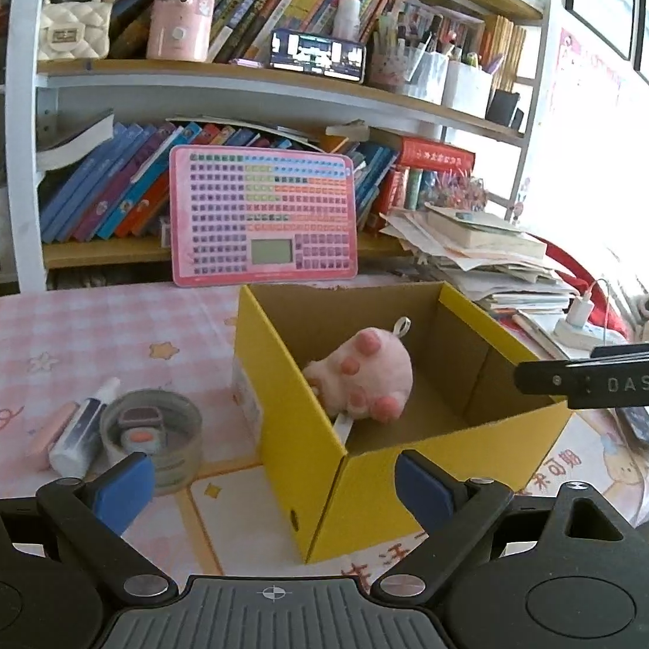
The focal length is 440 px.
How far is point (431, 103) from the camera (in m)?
0.637
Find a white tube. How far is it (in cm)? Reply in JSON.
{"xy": [81, 431], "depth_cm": 32.7}
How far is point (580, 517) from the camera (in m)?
0.075
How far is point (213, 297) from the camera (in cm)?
62.2
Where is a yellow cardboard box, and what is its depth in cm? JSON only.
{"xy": [316, 464], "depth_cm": 25.7}
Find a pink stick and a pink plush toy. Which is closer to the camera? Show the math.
Pink stick: at (49, 431), depth: about 33.2 cm
Pink plush toy: at (366, 373), depth: about 36.9 cm
Compare the depths: 33.2 < 36.9
Answer: pink stick
